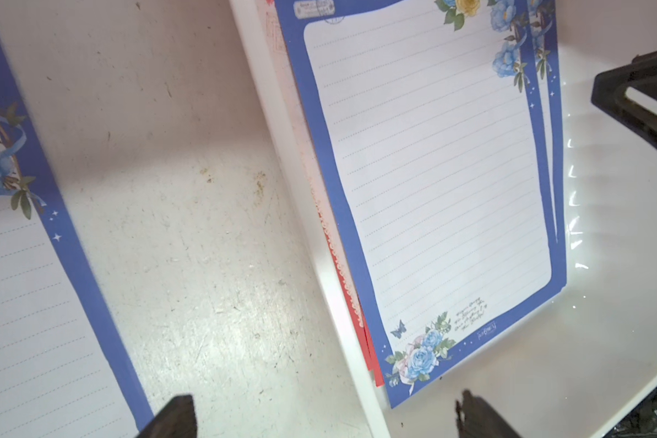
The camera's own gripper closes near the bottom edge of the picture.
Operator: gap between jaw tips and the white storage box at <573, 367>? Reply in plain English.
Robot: 10.4 inches.
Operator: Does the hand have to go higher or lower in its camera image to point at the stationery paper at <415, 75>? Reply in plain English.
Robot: Up, in the camera frame.
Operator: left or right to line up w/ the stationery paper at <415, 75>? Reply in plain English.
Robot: Right!
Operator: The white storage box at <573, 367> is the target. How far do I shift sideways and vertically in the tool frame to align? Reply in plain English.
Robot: The gripper should go 7.3 inches right and 5.3 inches down.
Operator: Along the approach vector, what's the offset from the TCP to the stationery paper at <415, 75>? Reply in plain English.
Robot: About 6.8 inches, forward only.
